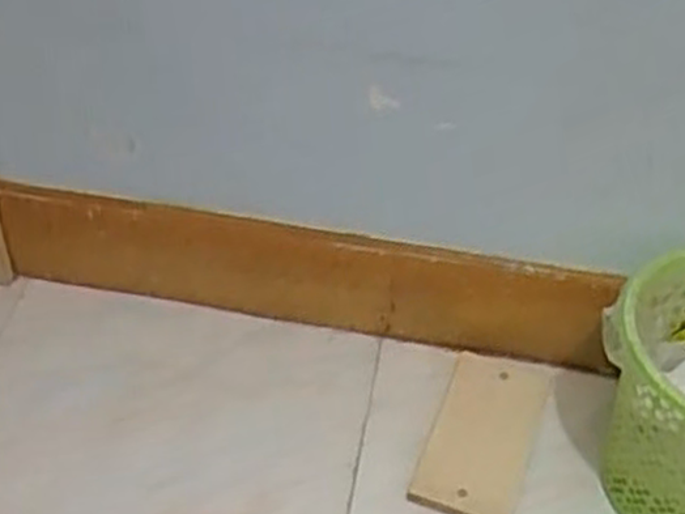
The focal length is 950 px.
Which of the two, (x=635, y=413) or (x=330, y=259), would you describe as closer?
(x=635, y=413)

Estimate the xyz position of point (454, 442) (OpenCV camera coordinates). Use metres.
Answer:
(0.138, 0.230, 1.169)

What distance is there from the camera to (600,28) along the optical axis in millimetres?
1041

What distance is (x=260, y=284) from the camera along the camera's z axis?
126.2 cm

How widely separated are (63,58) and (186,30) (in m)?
0.18

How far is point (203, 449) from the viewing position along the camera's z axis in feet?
3.79

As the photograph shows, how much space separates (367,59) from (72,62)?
39.3cm

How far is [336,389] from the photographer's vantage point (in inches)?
48.46

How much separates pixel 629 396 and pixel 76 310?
71.7 cm

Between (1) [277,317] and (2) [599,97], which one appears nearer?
(2) [599,97]

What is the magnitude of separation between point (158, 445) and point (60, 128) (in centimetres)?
45.3

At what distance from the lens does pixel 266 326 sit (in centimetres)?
129.5

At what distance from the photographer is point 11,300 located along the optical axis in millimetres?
1271

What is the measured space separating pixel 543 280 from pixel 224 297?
0.42 metres

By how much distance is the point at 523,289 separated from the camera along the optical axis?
1206 millimetres

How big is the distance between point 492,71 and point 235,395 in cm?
51.0

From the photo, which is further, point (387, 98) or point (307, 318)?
point (307, 318)

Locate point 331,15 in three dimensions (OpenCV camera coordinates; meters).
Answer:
(-0.013, -0.263, 1.061)

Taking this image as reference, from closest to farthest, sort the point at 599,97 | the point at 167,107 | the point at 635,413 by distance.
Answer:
the point at 635,413, the point at 599,97, the point at 167,107

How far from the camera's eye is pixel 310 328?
4.234 feet

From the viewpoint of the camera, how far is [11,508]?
1.06 meters

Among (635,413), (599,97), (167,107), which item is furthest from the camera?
(167,107)

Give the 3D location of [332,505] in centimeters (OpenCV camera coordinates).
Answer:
(-1.2, 29.0, 109.4)
